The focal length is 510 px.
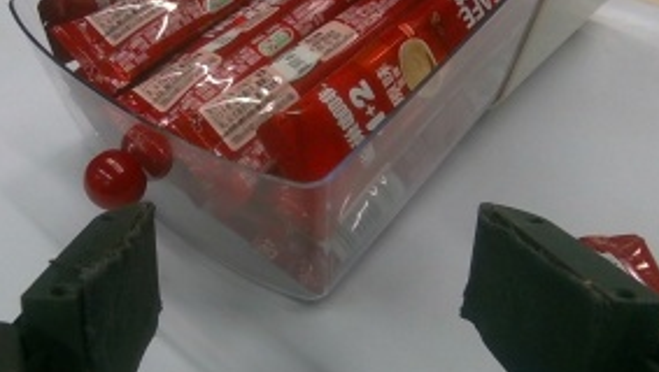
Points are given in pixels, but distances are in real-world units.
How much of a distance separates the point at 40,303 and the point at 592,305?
0.237ft

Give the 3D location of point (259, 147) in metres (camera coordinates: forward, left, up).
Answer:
(0.131, 0.018, 0.010)

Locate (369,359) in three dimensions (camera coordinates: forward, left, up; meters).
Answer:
(0.145, -0.011, -0.049)

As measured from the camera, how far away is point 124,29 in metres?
0.16

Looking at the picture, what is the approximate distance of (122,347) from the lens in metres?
0.07

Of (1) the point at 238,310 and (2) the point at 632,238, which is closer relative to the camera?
(1) the point at 238,310

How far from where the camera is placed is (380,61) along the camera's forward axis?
133mm

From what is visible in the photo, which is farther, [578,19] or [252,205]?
[578,19]

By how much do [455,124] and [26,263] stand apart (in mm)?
147

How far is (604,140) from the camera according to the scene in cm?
23.2

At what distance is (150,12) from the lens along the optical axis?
0.16 metres

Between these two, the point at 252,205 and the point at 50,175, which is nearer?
the point at 252,205

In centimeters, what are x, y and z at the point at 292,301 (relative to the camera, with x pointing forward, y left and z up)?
(15.4, 1.2, -3.5)

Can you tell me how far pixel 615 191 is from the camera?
0.21 metres

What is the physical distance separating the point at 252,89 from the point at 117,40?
0.06 metres

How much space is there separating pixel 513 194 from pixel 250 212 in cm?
11.8

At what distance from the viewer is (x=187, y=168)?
0.398ft

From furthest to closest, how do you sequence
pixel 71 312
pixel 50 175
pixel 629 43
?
pixel 629 43 > pixel 50 175 > pixel 71 312

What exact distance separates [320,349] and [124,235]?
0.08 metres

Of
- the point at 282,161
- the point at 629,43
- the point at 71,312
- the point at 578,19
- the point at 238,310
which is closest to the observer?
the point at 71,312

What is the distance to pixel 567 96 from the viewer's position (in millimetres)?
253

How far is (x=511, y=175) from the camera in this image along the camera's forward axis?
20.8 centimetres

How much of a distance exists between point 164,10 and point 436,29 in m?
0.09
